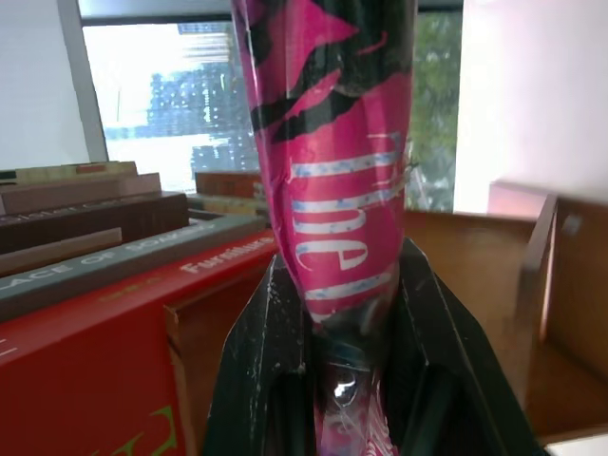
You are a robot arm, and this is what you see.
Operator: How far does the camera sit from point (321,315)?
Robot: 6.4 cm
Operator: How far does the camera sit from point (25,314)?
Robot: 15.5 cm
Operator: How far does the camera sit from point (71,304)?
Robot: 16.2 cm
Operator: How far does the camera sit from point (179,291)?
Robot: 17.2 cm
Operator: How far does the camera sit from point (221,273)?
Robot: 19.2 cm
